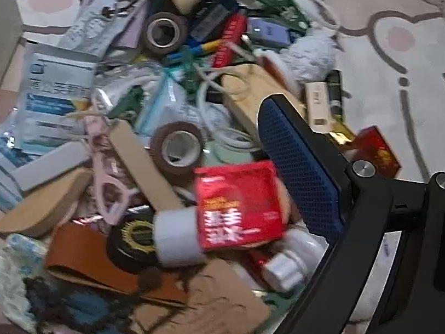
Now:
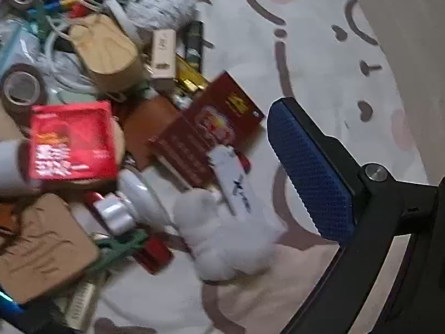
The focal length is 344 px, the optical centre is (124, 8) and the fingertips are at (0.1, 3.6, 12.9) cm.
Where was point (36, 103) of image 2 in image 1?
[197, 164]
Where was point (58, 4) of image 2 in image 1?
[199, 48]
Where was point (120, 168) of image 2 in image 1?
[287, 227]
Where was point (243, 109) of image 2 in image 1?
[387, 161]
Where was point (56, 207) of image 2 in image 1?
[225, 272]
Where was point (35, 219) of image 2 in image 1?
[202, 287]
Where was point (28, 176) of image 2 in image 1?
[202, 246]
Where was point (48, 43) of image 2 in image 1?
[200, 95]
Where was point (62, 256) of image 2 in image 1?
[233, 319]
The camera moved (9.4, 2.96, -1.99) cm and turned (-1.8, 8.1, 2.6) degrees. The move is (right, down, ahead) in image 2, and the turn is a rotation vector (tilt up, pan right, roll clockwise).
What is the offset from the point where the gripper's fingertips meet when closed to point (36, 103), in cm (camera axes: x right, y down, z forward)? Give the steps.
Match in image 1: (197, 164)
Lens distortion: too large to triangulate
Depth by eye ≈ 26.0 cm
Right of the camera ≈ -7.0 cm
Down from the camera ≈ 7.5 cm
From the fingertips = (right, down, depth) - fingertips = (-7.0, 7.5, 26.0) - (0.1, 3.6, 12.9) = (-7.1, 3.9, 13.1) cm
Between the fingers? no
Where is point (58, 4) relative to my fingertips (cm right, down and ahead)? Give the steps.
Match in image 1: (199, 48)
Lens distortion: small
Without the rotation = (199, 48) rotated by (1.8, -8.1, -2.6) degrees = (151, 34)
Disparity in x = 151 - 58 = 93 px
Pixels from centre = 151 - 124 = 27 px
Depth = (focal length · move right - pixels from centre · move ahead) / disparity = (344 · 9.4 - 27 · (-1.99)) / 93 = (3233.6 - (-53.73)) / 93 = 3287.33 / 93 = 35.3 cm
Right of the camera ≈ -6.9 cm
Down from the camera ≈ -0.5 cm
From the fingertips = (right, down, depth) - fingertips = (-6.9, -0.5, 35.3) - (0.1, 3.6, 12.9) = (-7.0, -4.1, 22.4) cm
Between the fingers? no
